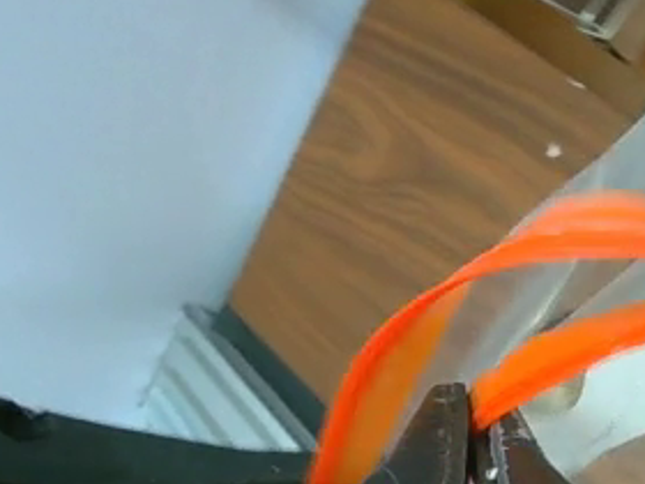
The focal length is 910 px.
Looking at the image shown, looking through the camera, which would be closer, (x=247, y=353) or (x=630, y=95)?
(x=630, y=95)

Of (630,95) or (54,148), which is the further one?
(54,148)

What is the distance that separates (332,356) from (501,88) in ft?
0.676

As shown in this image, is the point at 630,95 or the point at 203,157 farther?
the point at 203,157

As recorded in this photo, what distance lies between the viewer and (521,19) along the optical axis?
375mm

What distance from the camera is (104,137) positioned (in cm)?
64.5

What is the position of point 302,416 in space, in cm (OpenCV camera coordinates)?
(-1.2, 11.8, 62.0)

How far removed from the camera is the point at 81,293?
691mm

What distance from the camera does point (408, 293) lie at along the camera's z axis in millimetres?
565

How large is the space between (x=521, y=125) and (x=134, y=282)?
1.079 ft

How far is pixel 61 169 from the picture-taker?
0.641m

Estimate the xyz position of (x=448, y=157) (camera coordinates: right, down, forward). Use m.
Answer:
(0.078, -0.052, 0.564)

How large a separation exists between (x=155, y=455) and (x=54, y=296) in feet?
1.777

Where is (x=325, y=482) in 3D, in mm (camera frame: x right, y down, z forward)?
(1, 45, 170)

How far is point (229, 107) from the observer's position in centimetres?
67.6

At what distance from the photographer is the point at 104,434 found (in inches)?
6.42

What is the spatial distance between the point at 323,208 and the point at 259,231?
0.075 meters

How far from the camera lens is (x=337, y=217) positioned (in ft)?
2.078

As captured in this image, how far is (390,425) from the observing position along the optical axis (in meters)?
0.163

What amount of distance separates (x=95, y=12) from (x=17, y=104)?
7.5cm
